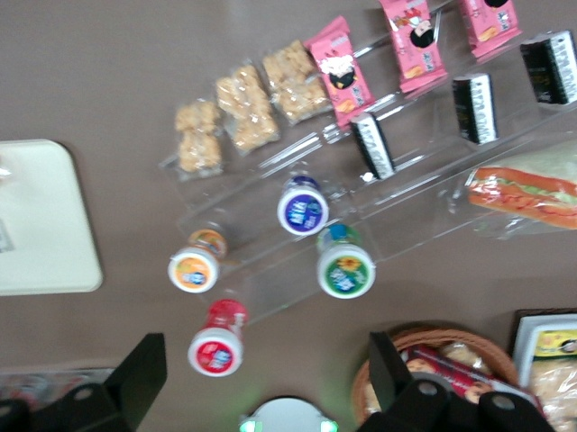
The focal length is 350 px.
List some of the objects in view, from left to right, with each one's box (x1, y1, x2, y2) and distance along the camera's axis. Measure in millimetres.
1. white tray: [0, 140, 102, 295]; 579 mm
2. clear plastic stepped rack: [160, 1, 577, 322]; 599 mm
3. white-capped small bottle: [168, 229, 227, 293]; 415 mm
4. white-capped small bottle: [188, 299, 248, 377]; 377 mm
5. white-capped small bottle: [277, 176, 329, 236]; 389 mm
6. pink snack packet: [304, 16, 374, 130]; 446 mm
7. white-capped small bottle: [317, 224, 376, 299]; 344 mm
8. brown wicker basket: [352, 328, 518, 425]; 592 mm
9. pink snack packet: [380, 0, 447, 93]; 428 mm
10. red snack package: [401, 345, 541, 410]; 557 mm
11. pink snack packet: [459, 0, 522, 58]; 418 mm
12. packaged sandwich: [465, 140, 577, 230]; 322 mm
13. packaged sandwich: [529, 329, 577, 432]; 614 mm

